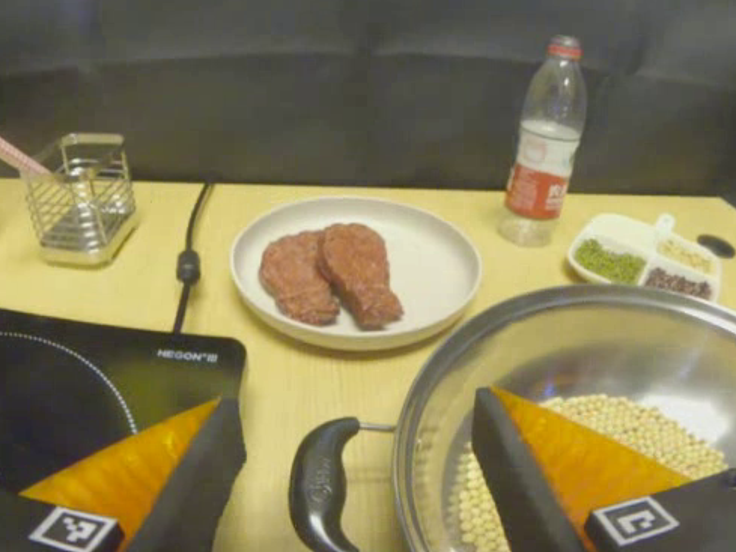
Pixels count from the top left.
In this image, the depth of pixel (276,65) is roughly 0.476 meters.
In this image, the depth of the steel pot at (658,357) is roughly 0.283 meters.
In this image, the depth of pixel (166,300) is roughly 0.378 meters.
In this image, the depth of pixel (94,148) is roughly 0.411 meters.
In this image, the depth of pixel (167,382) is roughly 0.239 meters.
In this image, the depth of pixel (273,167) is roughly 0.559 meters.
